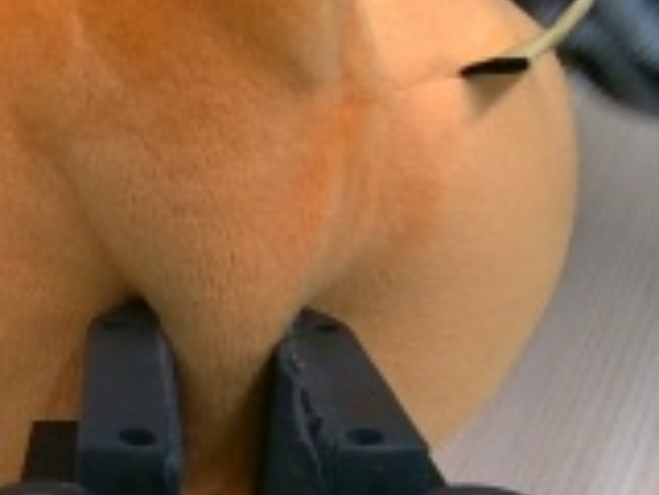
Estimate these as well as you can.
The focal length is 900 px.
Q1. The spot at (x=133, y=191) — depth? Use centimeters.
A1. 9.0 centimetres

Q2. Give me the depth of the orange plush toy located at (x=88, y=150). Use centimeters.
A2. 8.9 centimetres

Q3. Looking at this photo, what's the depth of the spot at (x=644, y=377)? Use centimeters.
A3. 23.4 centimetres

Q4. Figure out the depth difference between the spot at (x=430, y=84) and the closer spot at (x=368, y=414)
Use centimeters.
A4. 2.5 centimetres

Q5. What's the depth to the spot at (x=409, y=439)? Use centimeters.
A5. 7.9 centimetres

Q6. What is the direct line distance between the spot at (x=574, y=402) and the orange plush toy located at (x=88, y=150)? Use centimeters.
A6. 16.1 centimetres

